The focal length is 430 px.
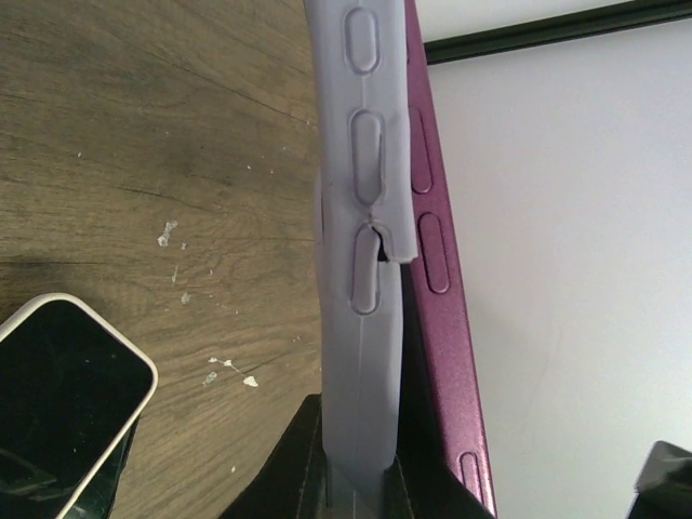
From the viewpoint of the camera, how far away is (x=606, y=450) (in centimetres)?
67.3

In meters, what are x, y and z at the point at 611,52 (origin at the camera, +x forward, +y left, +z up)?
(0.639, -0.398, 0.322)

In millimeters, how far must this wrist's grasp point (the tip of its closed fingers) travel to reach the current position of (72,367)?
166

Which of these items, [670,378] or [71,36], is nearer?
[71,36]

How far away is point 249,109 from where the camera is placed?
0.36 meters

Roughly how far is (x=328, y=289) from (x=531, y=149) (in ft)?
2.39

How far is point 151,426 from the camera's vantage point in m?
0.27

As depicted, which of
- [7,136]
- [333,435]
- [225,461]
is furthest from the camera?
[225,461]

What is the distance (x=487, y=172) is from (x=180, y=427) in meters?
0.62

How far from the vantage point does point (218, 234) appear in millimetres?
326

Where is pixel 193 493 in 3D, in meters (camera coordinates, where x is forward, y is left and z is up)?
(0.302, 0.113, -0.166)

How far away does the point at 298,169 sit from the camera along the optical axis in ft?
1.41

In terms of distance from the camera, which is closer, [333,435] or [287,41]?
[333,435]

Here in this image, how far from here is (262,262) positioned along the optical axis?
37.6 centimetres

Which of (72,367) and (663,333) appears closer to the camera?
(72,367)

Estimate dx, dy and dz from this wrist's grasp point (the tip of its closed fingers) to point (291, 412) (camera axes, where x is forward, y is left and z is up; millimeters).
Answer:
(327, 60, -114)

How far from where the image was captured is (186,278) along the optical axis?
11.66 inches

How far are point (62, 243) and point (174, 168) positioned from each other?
0.09m

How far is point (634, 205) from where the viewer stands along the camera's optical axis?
639mm

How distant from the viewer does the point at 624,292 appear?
25.64 inches

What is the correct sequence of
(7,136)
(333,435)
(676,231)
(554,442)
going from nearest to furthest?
(333,435)
(7,136)
(676,231)
(554,442)

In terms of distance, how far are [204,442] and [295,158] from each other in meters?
0.27

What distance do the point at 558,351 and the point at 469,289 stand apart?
0.572 ft

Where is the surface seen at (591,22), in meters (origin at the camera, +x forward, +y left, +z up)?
(0.629, -0.363, 0.362)

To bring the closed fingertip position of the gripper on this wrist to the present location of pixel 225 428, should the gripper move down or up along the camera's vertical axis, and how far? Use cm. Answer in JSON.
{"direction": "down", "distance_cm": 9.6}

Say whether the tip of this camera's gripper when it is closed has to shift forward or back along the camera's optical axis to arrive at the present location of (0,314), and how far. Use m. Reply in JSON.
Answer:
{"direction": "forward", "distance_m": 0.098}

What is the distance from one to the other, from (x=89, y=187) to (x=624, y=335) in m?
0.73
